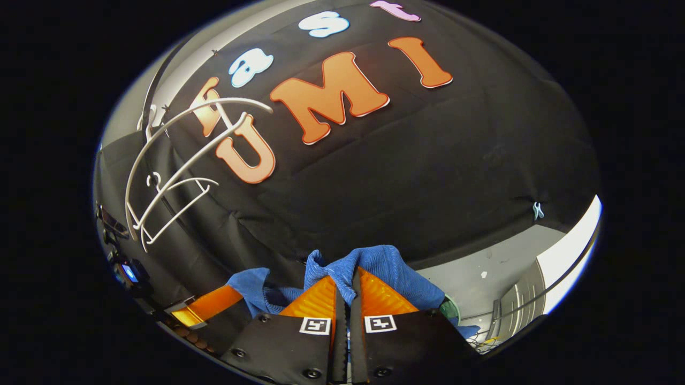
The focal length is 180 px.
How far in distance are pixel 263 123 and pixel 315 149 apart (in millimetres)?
255

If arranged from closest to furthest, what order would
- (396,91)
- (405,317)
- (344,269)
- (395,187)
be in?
1. (405,317)
2. (344,269)
3. (396,91)
4. (395,187)

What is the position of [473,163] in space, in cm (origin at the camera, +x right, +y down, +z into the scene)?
(58.2, -16.7, 59.6)

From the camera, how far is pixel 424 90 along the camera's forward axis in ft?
1.544

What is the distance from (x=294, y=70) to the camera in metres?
0.475

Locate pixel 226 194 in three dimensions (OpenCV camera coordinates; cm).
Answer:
(-62.3, -1.4, 76.6)

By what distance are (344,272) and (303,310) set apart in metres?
0.051

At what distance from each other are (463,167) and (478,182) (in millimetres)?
147

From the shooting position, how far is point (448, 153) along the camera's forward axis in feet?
1.938

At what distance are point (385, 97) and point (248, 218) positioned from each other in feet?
3.043

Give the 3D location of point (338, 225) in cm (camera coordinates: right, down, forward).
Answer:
(-2.5, 16.0, 83.8)

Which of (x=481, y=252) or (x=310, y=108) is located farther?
(x=481, y=252)

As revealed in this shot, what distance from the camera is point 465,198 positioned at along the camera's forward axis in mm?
699

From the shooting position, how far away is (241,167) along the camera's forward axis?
26.89 inches

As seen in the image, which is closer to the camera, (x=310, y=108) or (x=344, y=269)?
(x=344, y=269)

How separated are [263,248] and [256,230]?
0.411 feet

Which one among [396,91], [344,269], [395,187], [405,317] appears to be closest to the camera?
[405,317]

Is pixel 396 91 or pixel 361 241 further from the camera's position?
pixel 361 241

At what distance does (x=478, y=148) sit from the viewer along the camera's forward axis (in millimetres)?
553

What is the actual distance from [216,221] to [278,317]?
856mm

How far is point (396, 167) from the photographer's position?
653mm

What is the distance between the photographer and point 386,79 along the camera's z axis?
1.540 ft

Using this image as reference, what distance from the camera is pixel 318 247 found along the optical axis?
96.9cm
